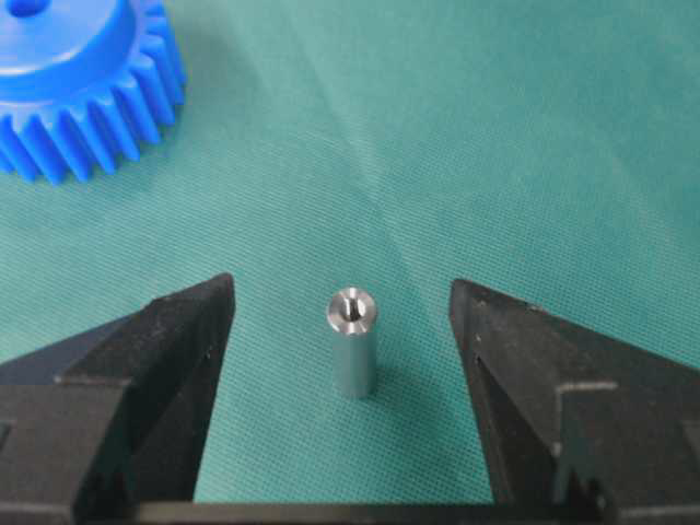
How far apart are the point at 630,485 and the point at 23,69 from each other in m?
0.201

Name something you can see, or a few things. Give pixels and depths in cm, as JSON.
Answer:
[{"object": "shaft", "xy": [352, 340], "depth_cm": 16.4}, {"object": "gear", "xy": [82, 81], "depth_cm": 22.1}]

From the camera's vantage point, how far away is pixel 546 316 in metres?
0.124

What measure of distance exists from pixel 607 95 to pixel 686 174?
0.134 ft

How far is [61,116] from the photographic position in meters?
0.222

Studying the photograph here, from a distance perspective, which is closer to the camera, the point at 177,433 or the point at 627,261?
the point at 177,433

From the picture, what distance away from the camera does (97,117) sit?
0.229m

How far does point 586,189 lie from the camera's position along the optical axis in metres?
0.236

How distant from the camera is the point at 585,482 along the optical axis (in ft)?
0.306

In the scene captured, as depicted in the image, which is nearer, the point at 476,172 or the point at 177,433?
the point at 177,433

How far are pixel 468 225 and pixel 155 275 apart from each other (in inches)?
3.99

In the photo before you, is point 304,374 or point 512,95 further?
point 512,95

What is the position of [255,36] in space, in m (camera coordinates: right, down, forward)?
(-0.035, -0.091, 0.275)

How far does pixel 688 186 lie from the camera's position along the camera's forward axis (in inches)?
9.27

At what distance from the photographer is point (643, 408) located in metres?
0.089

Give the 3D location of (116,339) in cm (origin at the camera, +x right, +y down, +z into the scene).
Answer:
(-3.5, 1.0, 11.0)

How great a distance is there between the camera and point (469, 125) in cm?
25.1

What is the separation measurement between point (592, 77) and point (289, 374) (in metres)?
0.156
